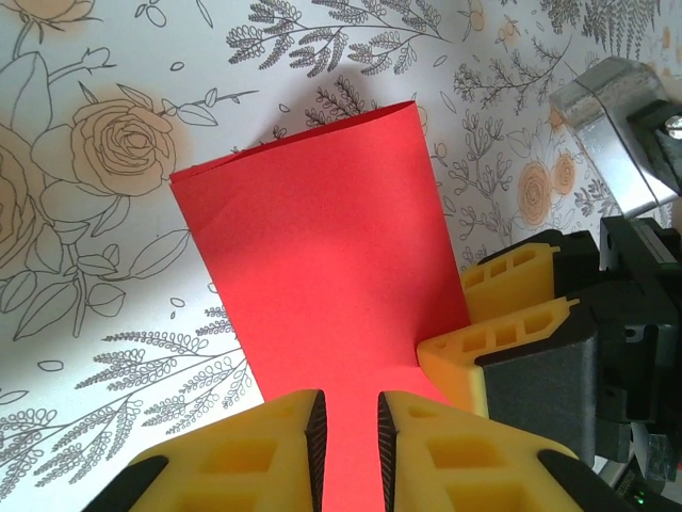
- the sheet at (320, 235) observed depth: 14.6cm
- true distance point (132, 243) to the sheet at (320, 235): 5.9cm
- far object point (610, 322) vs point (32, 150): point (610, 322)
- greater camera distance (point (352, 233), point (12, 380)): point (352, 233)
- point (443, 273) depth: 16.9cm
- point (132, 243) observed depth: 11.6cm
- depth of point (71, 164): 10.6cm
